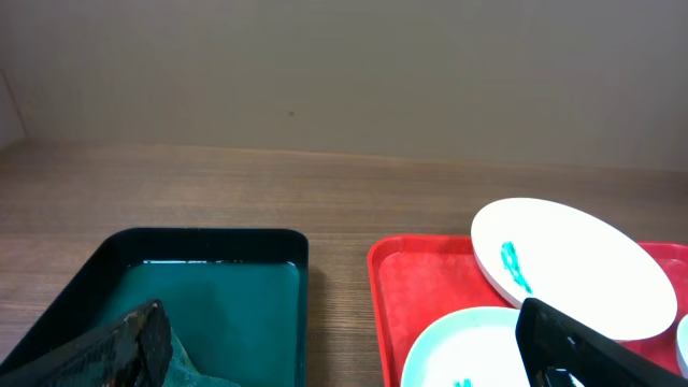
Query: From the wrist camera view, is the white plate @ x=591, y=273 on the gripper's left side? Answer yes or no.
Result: No.
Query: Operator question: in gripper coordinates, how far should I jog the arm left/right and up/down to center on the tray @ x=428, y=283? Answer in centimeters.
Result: The in-plane displacement from the gripper axis to the tray @ x=428, y=283 amounts to 8.4 centimeters to the right and 15.9 centimeters down.
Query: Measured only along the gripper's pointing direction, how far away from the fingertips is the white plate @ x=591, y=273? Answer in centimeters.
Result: To be level with the white plate @ x=591, y=273, the gripper must still advance 22.2 centimeters.
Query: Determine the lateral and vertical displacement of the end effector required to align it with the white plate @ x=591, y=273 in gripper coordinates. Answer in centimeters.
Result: The alignment correction needed for the white plate @ x=591, y=273 in the gripper's frame is 26.2 centimeters to the right and 16.4 centimeters down.
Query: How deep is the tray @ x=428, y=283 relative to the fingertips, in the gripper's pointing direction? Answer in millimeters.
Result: In the pointing direction, the distance still to close between the jaws and the tray @ x=428, y=283 is 202 millimeters.
